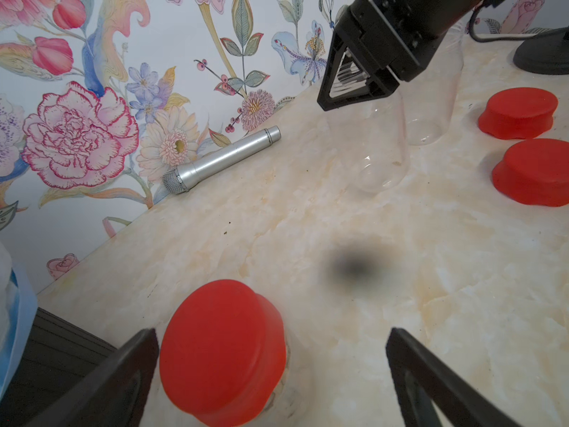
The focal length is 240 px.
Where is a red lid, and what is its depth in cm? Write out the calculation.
Pixel: (223, 347)
Edge pixels: (169, 322), (276, 384)
Apparent span = sqrt((276 - 169)^2 + (384 - 322)^2) = 124 px
True span ≈ 7.2 cm
Distance from the camera = focal length * true span / apparent span = 240 * 7.2 / 124 = 13.9 cm
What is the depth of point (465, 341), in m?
0.20
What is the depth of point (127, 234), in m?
0.43
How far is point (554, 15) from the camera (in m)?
0.45
